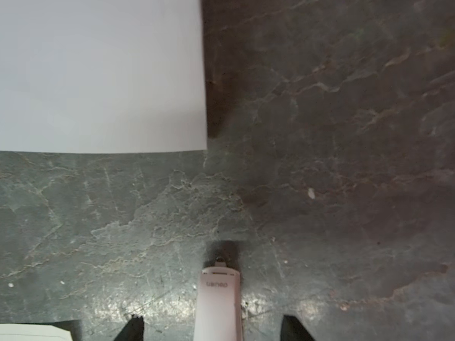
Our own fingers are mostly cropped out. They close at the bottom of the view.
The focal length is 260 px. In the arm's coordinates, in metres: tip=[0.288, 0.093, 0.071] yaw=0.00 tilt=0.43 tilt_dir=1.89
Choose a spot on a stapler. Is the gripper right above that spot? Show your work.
Stapler: pixel (218, 340)
Going straight down, the gripper lands at: (221, 288)
Gap right in the image ~ 0.000 m
Gap up in the image ~ -0.022 m
Image right, in the arm's axes = (cos(yaw), sin(yaw)) = (cos(0.00), sin(0.00)) = (1.000, 0.000)
Image up, in the arm's axes = (-sin(yaw), cos(yaw)) = (0.000, 1.000)
Move = gap right * image right + gap up * image up = 0.000 * (1.000, 0.000) + (-0.022) * (0.000, 1.000) = (0.000, -0.022) m
New position = tip + move = (0.288, 0.093) + (0.000, -0.022) = (0.288, 0.071) m
Distance to move = sqrt(0.000**2 + (-0.022)**2) = 0.022 m
Lined up (within 0.02 m)? 0.022 >= 0.02, so no
